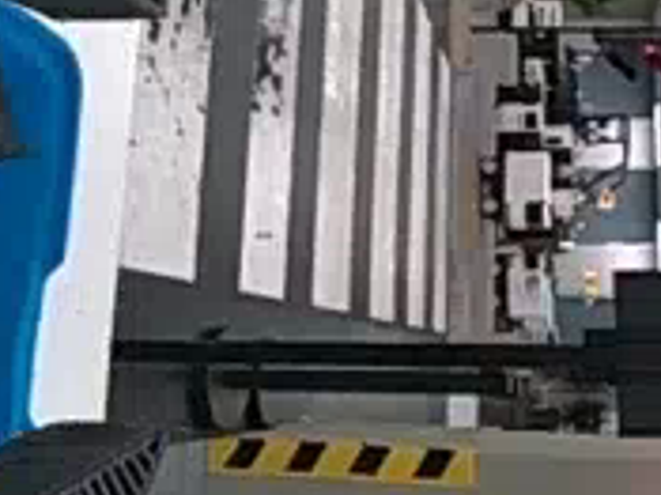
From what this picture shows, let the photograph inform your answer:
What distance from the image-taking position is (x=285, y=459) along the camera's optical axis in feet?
8.05

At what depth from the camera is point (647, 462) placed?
7.091ft

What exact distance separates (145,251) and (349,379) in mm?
714

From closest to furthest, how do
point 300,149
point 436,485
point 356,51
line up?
1. point 436,485
2. point 300,149
3. point 356,51

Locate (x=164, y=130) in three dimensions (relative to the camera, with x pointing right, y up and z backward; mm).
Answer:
(-434, 316, -2275)

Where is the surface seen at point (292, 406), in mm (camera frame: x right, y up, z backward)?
(-129, -598, -3188)

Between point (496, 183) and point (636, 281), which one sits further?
point (496, 183)

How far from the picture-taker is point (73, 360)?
602mm

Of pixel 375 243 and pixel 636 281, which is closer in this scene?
pixel 636 281

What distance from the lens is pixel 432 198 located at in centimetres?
609.9

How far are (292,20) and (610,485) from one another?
6.710 ft

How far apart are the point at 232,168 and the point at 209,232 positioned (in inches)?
10.26

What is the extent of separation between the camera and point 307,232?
3.39m

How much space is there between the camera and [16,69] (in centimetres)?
45.0

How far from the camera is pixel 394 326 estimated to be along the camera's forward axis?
4923 mm

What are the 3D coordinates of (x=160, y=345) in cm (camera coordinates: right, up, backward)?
(-34.6, -20.4, -179.9)

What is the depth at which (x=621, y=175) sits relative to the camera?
10297mm

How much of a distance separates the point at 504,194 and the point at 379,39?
3.78 metres

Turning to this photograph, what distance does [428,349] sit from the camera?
1632 millimetres

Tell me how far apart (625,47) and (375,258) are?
4.11 meters

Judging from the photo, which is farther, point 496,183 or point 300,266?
point 496,183

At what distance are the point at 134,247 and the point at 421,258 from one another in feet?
12.25

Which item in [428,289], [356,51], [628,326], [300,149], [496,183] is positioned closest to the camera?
[628,326]
